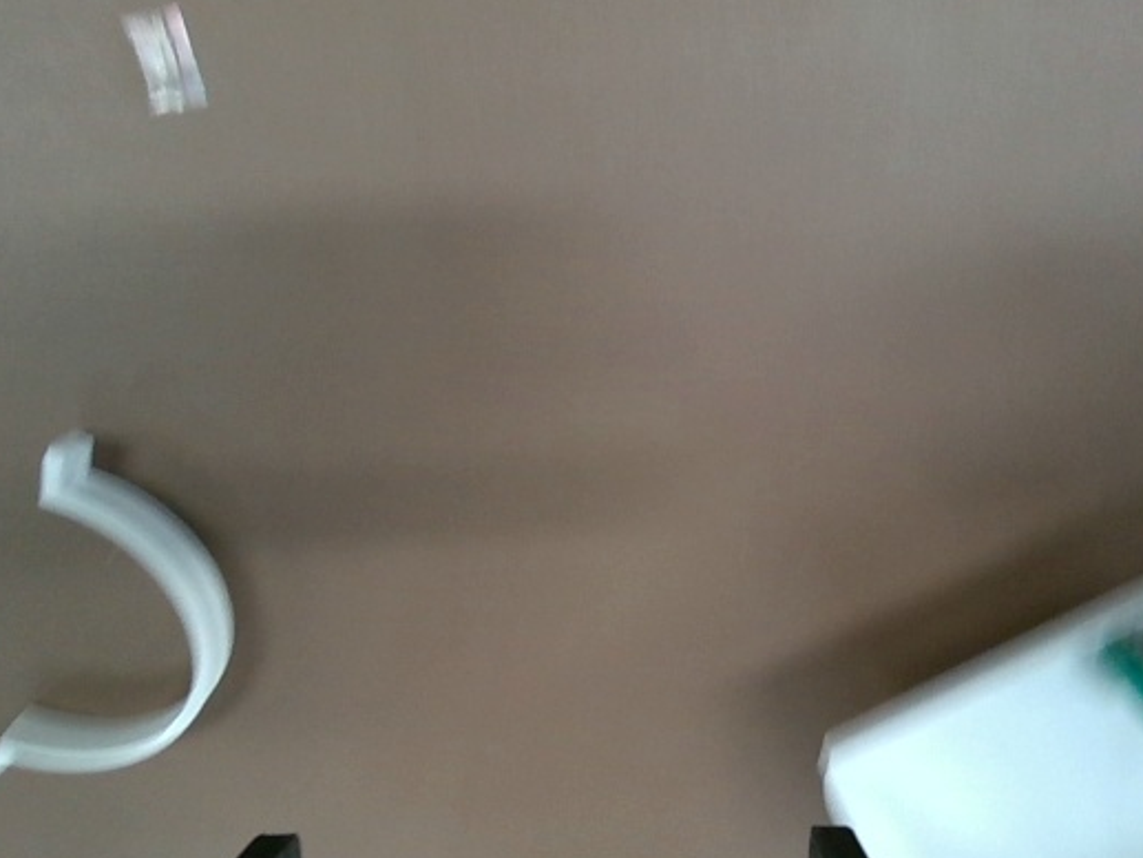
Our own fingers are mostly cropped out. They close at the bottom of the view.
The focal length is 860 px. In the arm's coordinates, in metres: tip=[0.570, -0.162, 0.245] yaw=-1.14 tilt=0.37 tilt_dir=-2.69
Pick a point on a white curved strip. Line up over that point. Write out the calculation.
White curved strip: pixel (56, 741)
Going straight down, the gripper lands at: (585, 419)
Error right in the image ≈ -0.283 m
Error up in the image ≈ -0.165 m
Image right, in the arm's axes = (cos(yaw), sin(yaw)) = (cos(-1.14), sin(-1.14)) = (0.418, -0.909)
Image up, in the arm's axes = (-sin(yaw), cos(yaw)) = (0.909, 0.418)
Move = error right × image right + error up × image up = -0.283 × (0.418, -0.909) + (-0.165) × (0.909, 0.418) = (-0.268, 0.188) m
Target = tip + move = (0.570, -0.162) + (-0.268, 0.188) = (0.302, 0.026) m
Length of the move = √((-0.268)² + 0.188²) = 0.327 m
Lined up before the move (within 0.02 m)? 0.327 ≥ 0.02, so no
